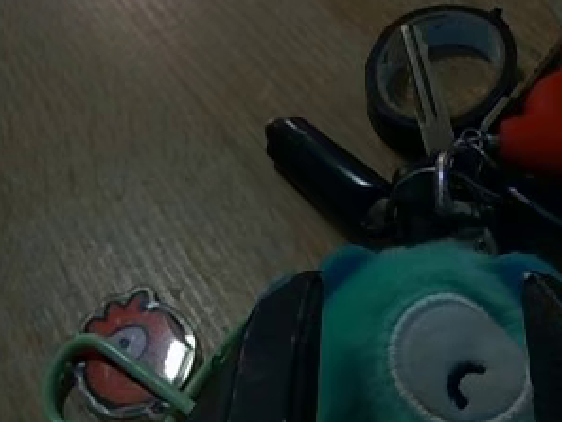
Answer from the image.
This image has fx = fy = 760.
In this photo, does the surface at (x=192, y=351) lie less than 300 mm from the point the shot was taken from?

yes

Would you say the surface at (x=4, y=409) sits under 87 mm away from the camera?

no

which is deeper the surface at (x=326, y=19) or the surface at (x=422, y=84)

the surface at (x=326, y=19)

